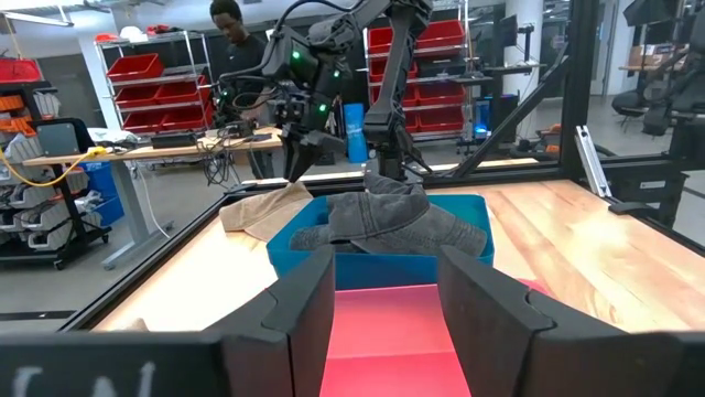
The grey hat near (388, 220) closer than 70 cm to the fingertips? (Y/N) Y.
